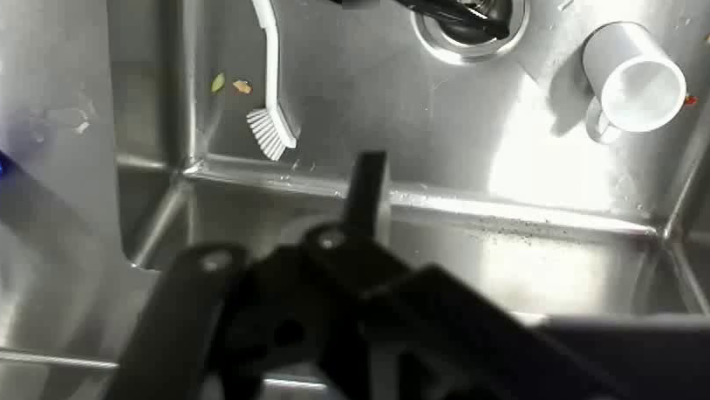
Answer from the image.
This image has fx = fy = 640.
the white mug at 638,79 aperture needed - 9.3 cm
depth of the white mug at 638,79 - 67.4 cm
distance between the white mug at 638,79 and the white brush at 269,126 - 42.4 cm
